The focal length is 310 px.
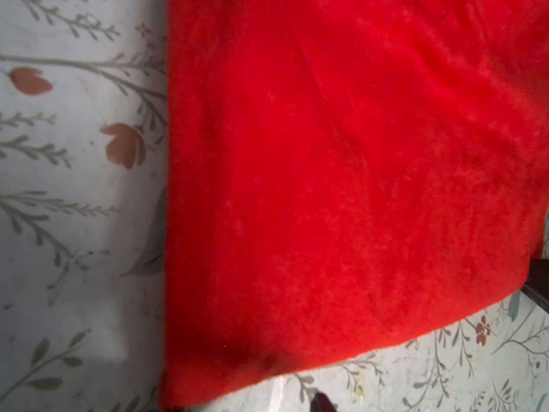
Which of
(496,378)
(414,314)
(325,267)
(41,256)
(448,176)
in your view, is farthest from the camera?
(496,378)

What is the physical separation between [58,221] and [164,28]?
0.193ft

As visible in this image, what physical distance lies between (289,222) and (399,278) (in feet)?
0.17

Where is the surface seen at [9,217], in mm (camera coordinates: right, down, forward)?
(-63, 3, 69)

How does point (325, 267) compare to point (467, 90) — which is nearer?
point (325, 267)

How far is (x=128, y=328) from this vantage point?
84mm

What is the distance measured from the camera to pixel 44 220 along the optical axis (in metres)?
0.07

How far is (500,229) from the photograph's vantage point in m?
0.16

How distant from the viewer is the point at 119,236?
8.3 cm

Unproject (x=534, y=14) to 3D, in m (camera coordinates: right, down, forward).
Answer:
(0.128, -0.088, 0.177)

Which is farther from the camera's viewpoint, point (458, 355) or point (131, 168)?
point (458, 355)

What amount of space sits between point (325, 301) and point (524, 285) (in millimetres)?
179

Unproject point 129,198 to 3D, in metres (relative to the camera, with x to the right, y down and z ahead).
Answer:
(-0.041, -0.002, 0.085)

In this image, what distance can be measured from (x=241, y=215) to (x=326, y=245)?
0.03m

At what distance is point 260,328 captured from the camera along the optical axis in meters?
0.09

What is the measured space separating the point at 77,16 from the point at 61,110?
0.02 metres

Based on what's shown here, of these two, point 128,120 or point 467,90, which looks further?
point 467,90

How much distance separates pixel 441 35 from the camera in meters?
0.13

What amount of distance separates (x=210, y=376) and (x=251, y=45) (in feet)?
0.28

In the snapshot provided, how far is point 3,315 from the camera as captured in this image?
2.65 inches

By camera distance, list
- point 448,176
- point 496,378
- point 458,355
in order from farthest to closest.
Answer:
point 496,378, point 458,355, point 448,176

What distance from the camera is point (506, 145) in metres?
0.17

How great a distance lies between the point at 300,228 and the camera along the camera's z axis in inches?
3.73
